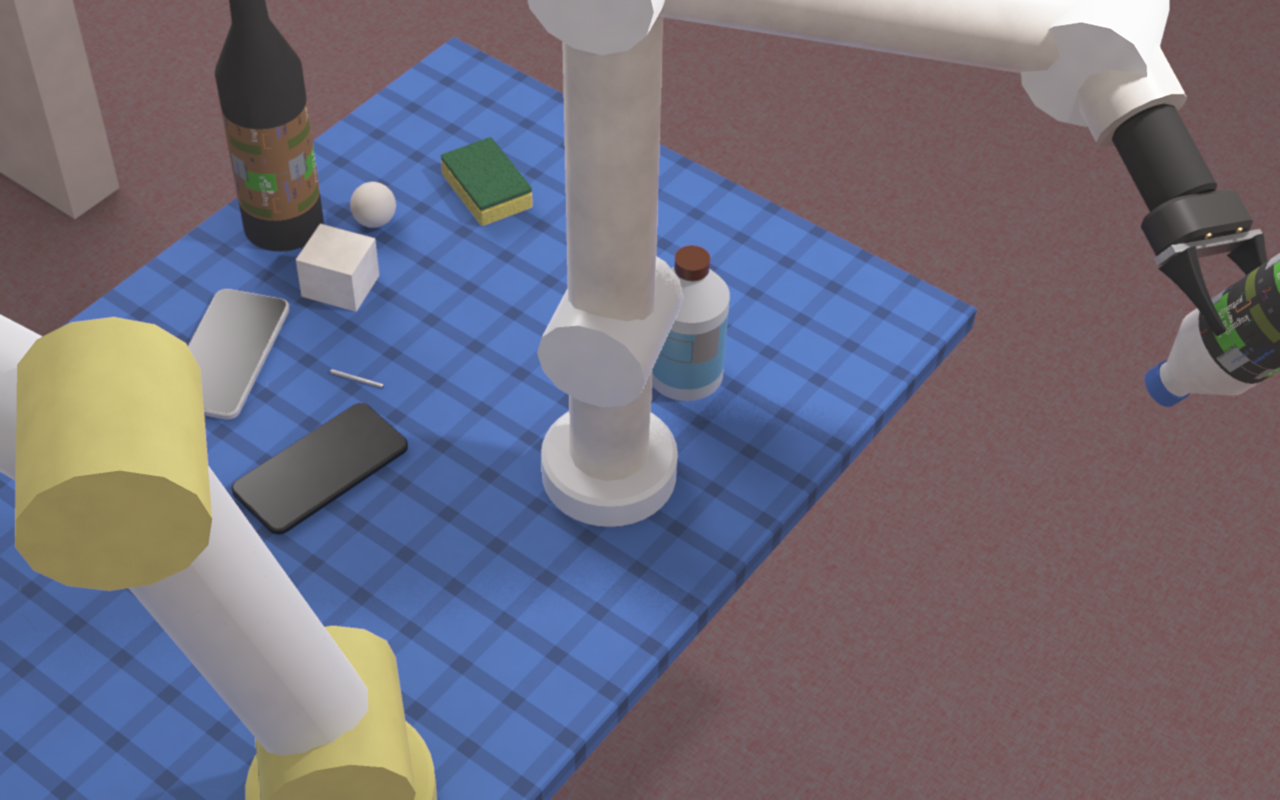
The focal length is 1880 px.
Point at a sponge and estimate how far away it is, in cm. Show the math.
Position in the image: (486, 181)
Edges: (461, 199), (510, 162)
Size in pixels = √((510 − 461)² + (199 − 162)²) = 61 px
Physical size ≈ 6.2 cm
Distance = focal length × physical size / size in pixels = 1880 × 6.2 / 61 = 191.1 cm
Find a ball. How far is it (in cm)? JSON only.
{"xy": [373, 204], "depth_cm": 175.9}
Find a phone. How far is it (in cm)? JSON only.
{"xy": [234, 347], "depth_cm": 167.3}
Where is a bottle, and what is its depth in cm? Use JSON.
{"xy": [1228, 350], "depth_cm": 122.6}
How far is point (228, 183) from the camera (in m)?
2.94
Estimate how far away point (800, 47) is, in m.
3.20
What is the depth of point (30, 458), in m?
1.00
